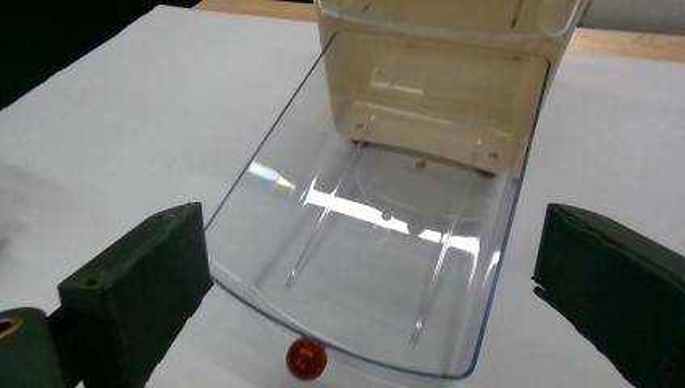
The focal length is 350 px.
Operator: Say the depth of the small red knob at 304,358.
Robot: 14.8 cm
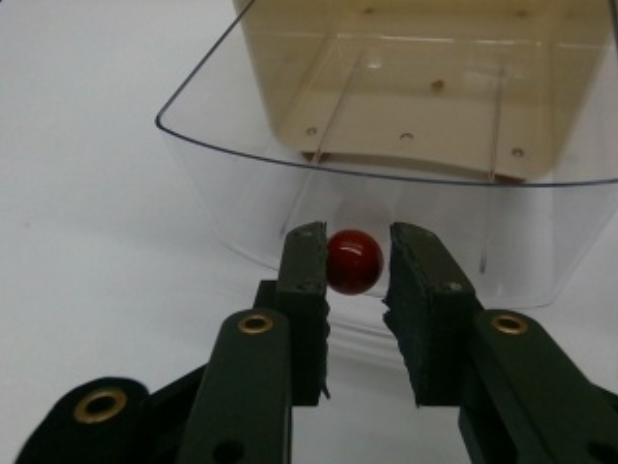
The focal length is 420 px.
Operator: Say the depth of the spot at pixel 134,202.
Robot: 22.3 cm
